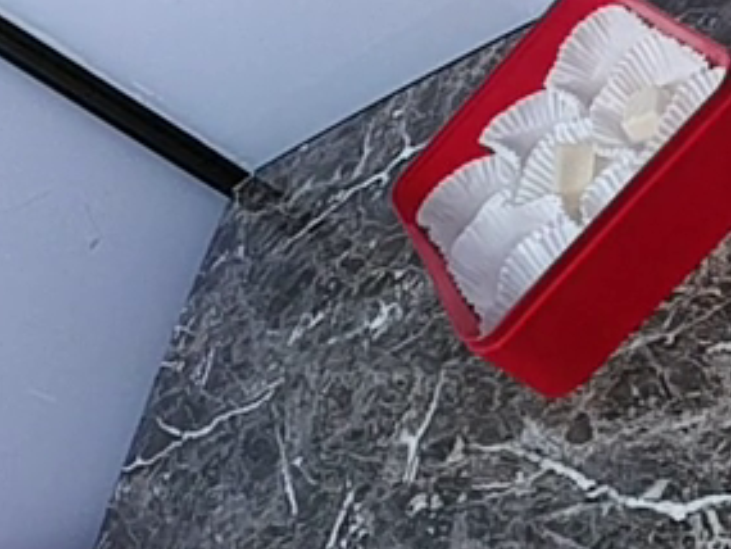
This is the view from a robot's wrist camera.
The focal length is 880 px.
the spot at pixel (565,24) observed depth ... 51 cm.
farther target (the spot at pixel (727,486), the spot at pixel (162,491)) ... The spot at pixel (162,491).
the spot at pixel (155,203) range from camera ... 100 cm.
the spot at pixel (501,334) depth ... 39 cm.
distance from the spot at pixel (162,491) to the spot at pixel (501,334) ... 47 cm.
the spot at pixel (565,24) to the spot at pixel (442,14) straight line ... 22 cm.
dist the spot at pixel (155,203) to the spot at pixel (60,47) ... 21 cm.
